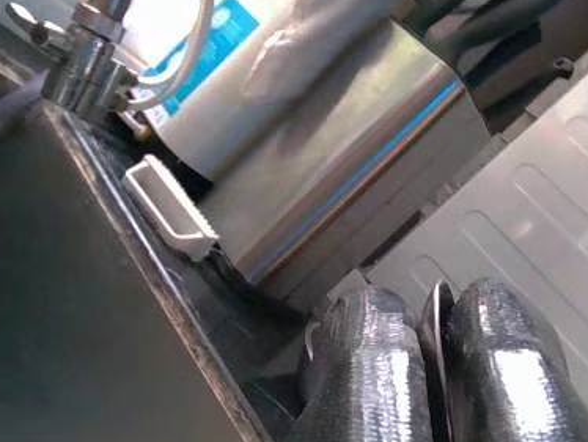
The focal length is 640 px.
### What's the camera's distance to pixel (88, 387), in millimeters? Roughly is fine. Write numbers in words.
three hundred eighty-eight millimetres

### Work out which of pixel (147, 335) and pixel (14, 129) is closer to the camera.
pixel (147, 335)

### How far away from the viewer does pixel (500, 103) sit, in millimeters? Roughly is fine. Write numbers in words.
five hundred thirty-three millimetres

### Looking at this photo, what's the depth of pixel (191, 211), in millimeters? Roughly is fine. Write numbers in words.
four hundred fifty millimetres

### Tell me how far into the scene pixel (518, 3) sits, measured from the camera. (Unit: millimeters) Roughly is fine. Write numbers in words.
four hundred eighty-four millimetres

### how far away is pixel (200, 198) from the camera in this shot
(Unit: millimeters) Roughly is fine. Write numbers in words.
five hundred nineteen millimetres

